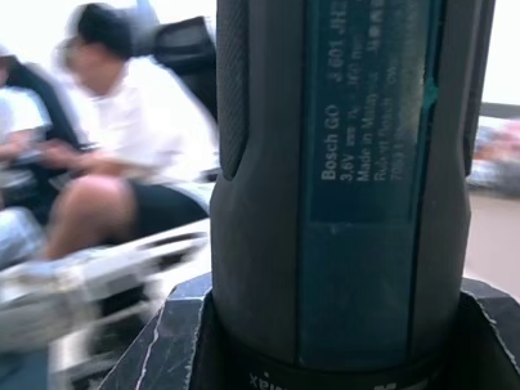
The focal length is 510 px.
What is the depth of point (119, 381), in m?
0.06
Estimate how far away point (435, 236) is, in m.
0.07
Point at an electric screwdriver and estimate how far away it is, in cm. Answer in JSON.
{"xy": [354, 26], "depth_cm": 5.7}
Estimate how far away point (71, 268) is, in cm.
39.4
